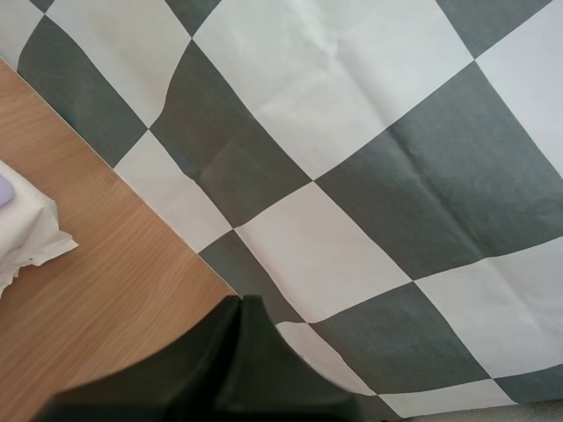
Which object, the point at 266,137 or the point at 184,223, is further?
the point at 184,223

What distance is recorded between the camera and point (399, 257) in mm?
342

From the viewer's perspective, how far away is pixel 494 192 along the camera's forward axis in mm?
275

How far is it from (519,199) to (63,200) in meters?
0.456

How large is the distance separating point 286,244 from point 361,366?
8.37 inches

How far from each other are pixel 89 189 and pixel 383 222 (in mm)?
346

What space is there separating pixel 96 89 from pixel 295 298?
1.135 ft

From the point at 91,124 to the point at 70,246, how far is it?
161mm

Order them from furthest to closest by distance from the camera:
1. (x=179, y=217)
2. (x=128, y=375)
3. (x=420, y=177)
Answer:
(x=179, y=217), (x=420, y=177), (x=128, y=375)

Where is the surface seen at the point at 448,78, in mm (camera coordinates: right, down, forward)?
(123, -102, 254)

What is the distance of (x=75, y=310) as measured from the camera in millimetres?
343

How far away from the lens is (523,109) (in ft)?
0.818

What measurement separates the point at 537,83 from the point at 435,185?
0.098 metres

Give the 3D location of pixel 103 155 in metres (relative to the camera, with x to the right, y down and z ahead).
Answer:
(-0.232, -0.077, 0.436)

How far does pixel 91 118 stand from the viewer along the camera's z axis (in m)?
0.414

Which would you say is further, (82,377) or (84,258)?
(84,258)

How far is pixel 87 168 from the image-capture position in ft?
1.385

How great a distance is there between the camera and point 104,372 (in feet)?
1.112

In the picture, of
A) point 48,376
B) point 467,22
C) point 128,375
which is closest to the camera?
point 128,375

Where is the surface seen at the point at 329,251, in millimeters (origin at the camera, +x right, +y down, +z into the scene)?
(49, 39, 368)

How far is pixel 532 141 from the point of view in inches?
10.03

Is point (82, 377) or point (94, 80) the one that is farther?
point (94, 80)

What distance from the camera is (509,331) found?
352 millimetres
